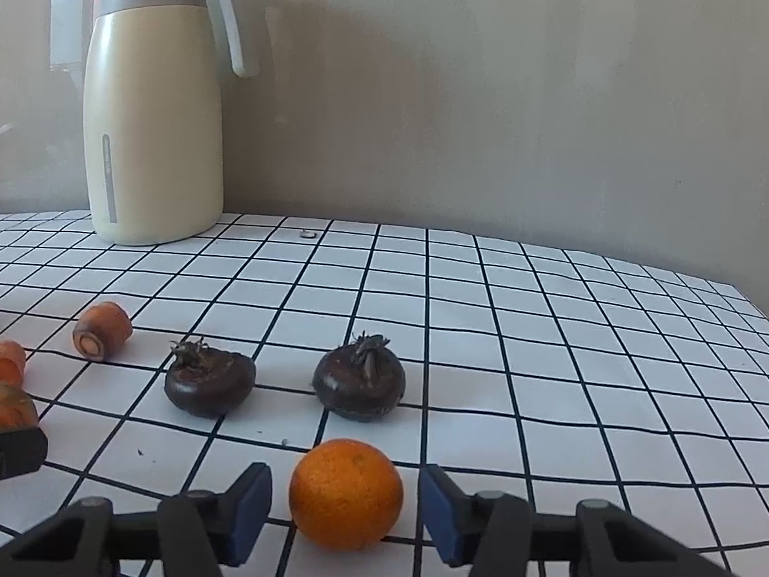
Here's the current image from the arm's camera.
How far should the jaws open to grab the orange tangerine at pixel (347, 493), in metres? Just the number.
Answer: 0.038
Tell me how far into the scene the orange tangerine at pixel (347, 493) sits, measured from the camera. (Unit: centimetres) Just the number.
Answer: 14.9
